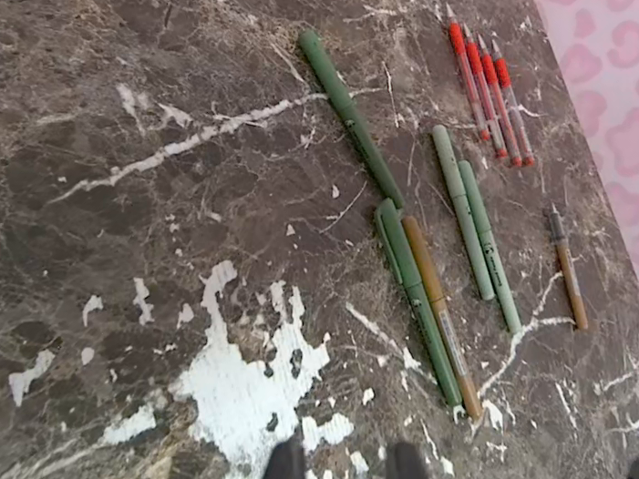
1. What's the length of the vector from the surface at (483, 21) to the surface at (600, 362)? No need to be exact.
~35 cm
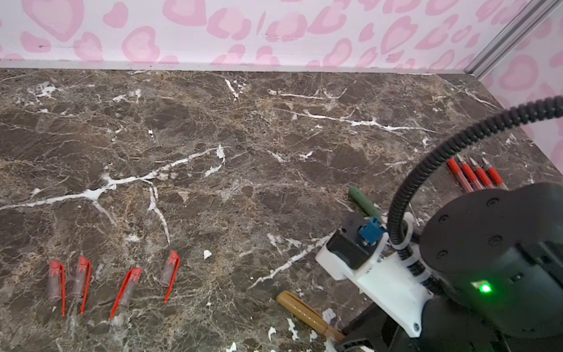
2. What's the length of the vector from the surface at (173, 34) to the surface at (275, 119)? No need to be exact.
~20 cm
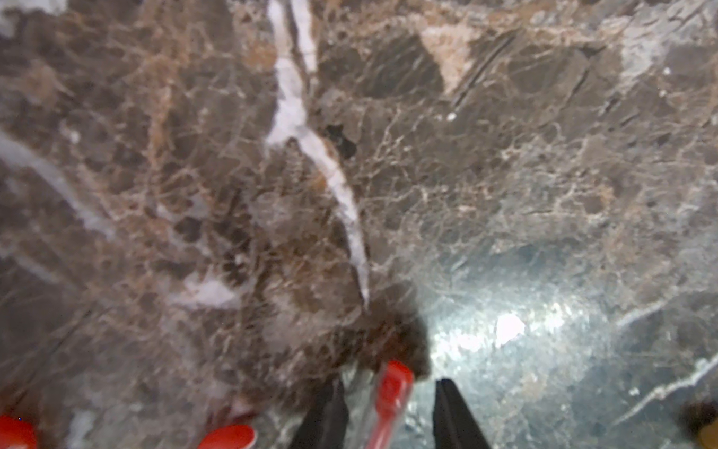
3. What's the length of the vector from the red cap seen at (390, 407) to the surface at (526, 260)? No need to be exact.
~5 cm
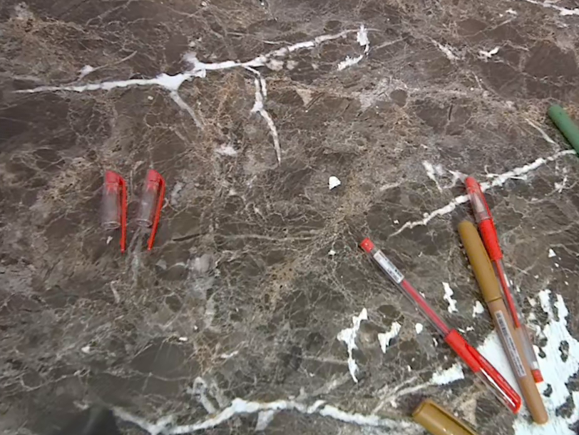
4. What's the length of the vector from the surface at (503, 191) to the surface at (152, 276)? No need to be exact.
~28 cm
